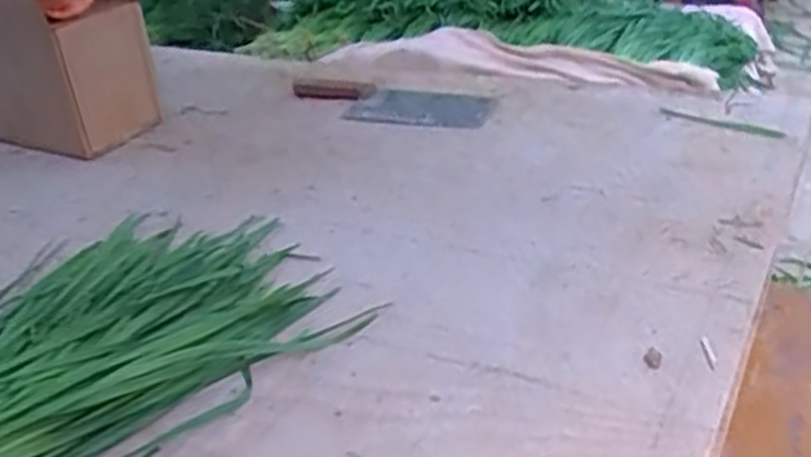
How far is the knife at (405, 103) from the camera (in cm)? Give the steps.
Edge pixels: (294, 93), (489, 115)
Actual size across the view ≈ 25.2 cm
Size in pixels = √((489 − 294)² + (115 − 93)²) = 196 px
Focal length ≈ 840 px
Distance from the camera = focal length × actual size / size in pixels = 840 × 25.2 / 196 = 108.0 cm
